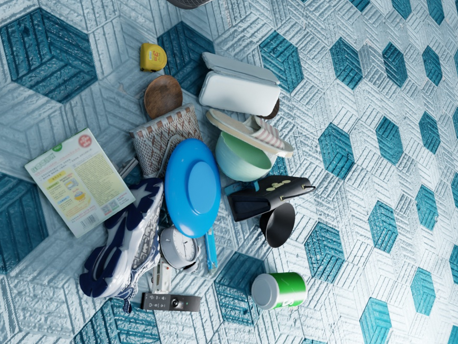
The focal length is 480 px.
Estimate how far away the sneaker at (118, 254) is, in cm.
96.6
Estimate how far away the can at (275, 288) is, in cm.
121.5
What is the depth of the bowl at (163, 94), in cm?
107.8
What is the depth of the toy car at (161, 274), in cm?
101.4
